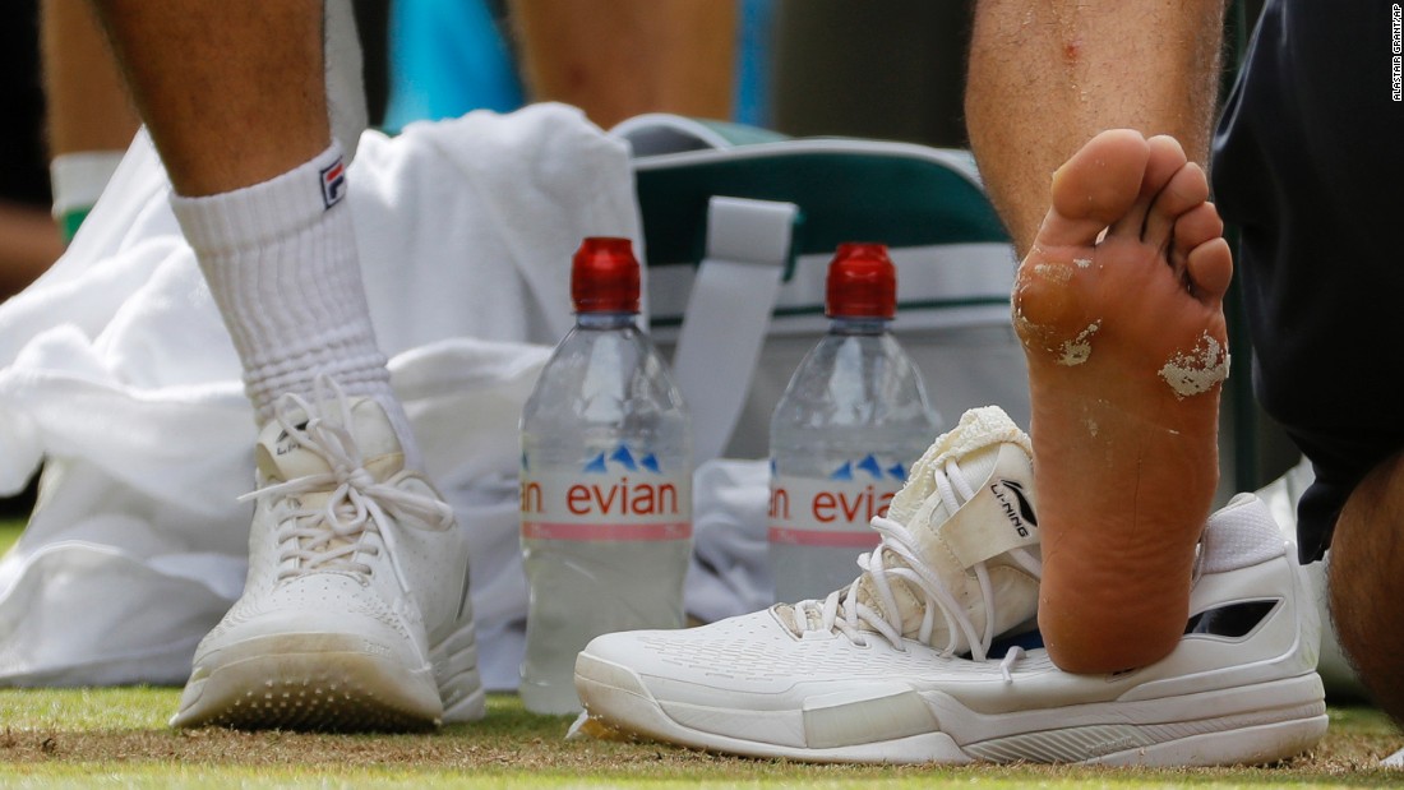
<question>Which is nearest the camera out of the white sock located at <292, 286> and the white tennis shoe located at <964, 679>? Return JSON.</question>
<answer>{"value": "white tennis shoe"}</answer>
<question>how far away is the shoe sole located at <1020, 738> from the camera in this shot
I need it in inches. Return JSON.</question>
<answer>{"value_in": 38.1}</answer>
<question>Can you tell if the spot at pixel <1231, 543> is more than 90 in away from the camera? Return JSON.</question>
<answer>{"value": false}</answer>
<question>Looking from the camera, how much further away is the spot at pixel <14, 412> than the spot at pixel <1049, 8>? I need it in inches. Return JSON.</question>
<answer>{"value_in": 11.9}</answer>
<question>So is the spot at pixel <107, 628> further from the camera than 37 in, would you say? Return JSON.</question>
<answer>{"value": true}</answer>
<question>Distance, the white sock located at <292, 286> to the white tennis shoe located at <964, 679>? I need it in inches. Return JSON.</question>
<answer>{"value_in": 15.2}</answer>
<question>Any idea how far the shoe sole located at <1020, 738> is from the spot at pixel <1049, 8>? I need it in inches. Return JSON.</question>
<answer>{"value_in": 12.3}</answer>
